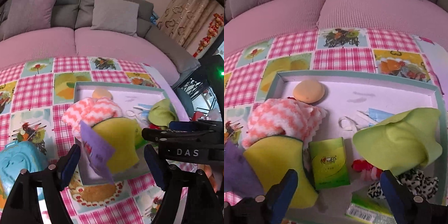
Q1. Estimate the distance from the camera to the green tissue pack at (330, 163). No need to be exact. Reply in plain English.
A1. Judging by eye, the green tissue pack at (330, 163) is 163 mm from the camera.

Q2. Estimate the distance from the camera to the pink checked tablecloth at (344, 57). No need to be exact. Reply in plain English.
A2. Judging by eye, the pink checked tablecloth at (344, 57) is 268 mm from the camera.

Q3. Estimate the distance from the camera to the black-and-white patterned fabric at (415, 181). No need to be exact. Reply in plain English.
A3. Judging by eye, the black-and-white patterned fabric at (415, 181) is 114 mm from the camera.

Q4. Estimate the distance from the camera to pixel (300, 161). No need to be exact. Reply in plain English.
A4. Judging by eye, pixel (300, 161) is 137 mm from the camera.

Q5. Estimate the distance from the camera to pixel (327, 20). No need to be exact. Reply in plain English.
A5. Judging by eye, pixel (327, 20) is 391 mm from the camera.

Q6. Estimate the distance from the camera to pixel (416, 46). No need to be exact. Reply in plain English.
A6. Judging by eye, pixel (416, 46) is 274 mm from the camera.

